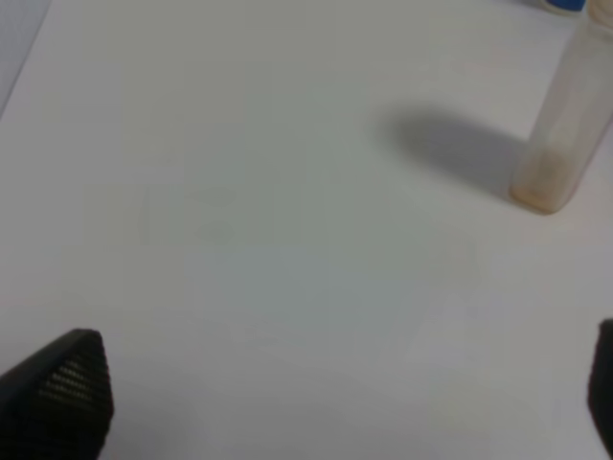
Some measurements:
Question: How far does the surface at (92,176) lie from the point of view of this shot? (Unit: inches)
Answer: Roughly 16.3 inches from the viewpoint.

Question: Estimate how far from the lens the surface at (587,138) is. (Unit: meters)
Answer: Approximately 0.350 meters.

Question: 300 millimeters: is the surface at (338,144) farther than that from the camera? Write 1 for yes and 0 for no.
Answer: 1

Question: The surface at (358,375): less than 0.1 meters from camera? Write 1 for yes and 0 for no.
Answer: 0

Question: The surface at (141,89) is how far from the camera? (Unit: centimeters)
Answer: Its depth is about 47.4 centimeters.

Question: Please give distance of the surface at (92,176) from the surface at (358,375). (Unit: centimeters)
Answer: About 23.5 centimeters, straight-line.

